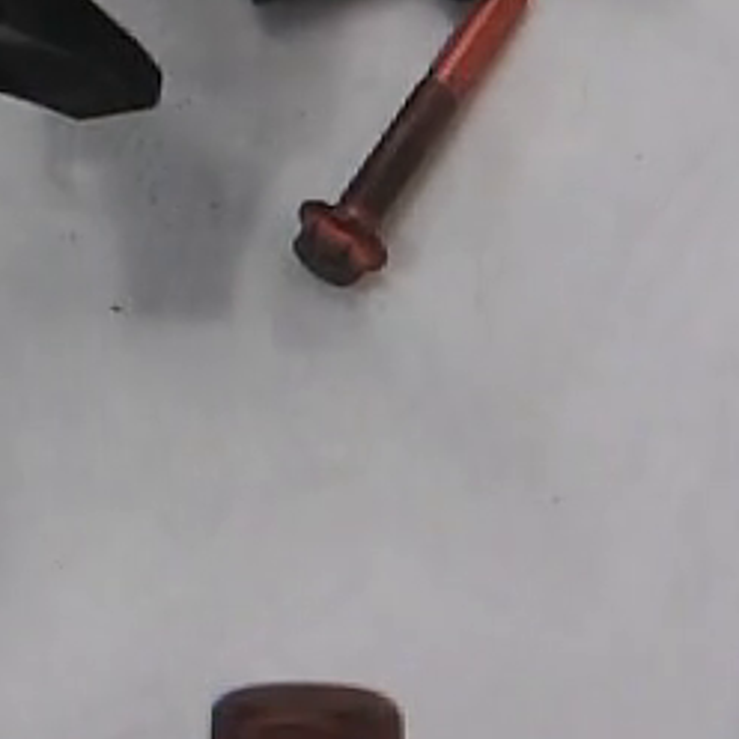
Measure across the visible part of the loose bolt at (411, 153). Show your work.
Actual span ≈ 7.0 cm
Edge pixels: (312, 273), (516, 28)
Apparent span = √((516 − 312)² + (273 − 28)²) = 319 px
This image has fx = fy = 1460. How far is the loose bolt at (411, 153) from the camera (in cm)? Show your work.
Depth = focal length × actual span / apparent span = 1460 × 7.0 / 319 = 32.0 cm
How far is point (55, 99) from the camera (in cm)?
23.8
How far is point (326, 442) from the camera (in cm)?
30.1
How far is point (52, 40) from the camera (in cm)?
21.2
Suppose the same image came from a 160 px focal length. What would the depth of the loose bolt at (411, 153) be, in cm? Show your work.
Depth = focal length × actual span / apparent span = 160 × 7.0 / 319 = 3.5 cm
